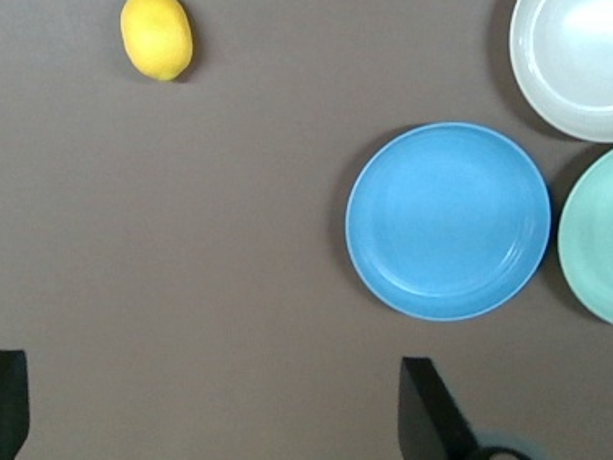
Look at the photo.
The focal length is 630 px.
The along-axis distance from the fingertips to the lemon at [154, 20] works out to 41.3 cm.
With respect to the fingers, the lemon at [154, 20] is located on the left.
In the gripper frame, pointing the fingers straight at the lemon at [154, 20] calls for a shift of 8.0 cm left and 14.1 cm up.
